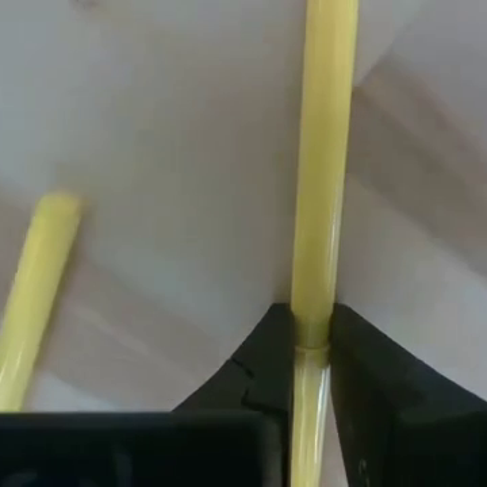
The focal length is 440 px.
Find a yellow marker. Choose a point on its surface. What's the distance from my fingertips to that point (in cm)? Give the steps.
Where the fingertips would meet: at (306, 320), depth ≈ 10.9 cm
Yellow marker: at (53, 227), depth ≈ 10.0 cm
Forward = object depth − fingertip depth = 10.0 − 10.9 = -0.9 cm
Right of the fingertips ≈ -5.9 cm
Down from the fingertips ≈ -2.3 cm
Total distance = √(forward² + right² + down²) = √((-0.9)² + (-5.9)² + (-2.3)²) = 6.4 cm
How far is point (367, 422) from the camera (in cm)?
6.9
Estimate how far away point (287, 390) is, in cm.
6.6
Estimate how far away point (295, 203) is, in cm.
10.2
